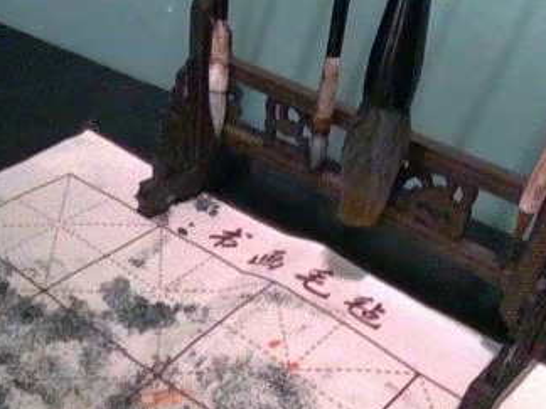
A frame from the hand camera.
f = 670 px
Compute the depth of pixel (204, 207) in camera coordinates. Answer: 475 millimeters.
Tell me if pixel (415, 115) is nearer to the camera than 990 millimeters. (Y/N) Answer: Y.
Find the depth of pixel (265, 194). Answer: 495 millimeters.
